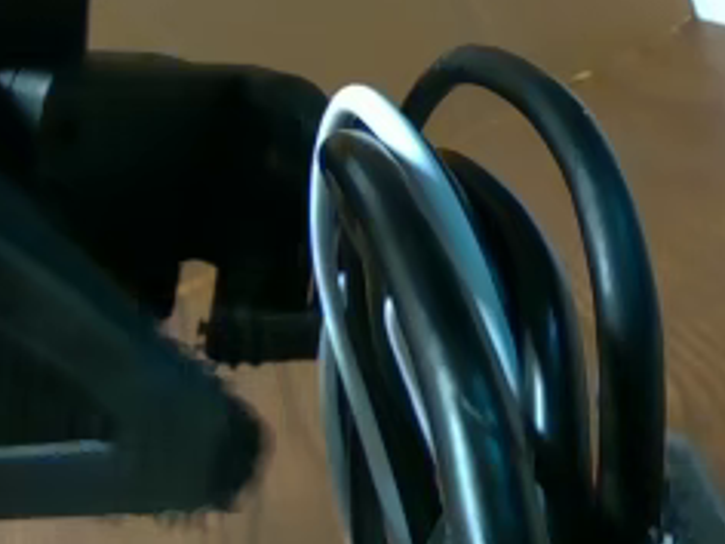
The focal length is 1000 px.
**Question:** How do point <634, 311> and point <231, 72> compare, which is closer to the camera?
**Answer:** point <634, 311>

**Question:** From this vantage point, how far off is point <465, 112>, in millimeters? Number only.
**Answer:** 1042

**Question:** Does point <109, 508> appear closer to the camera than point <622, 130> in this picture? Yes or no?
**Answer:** Yes

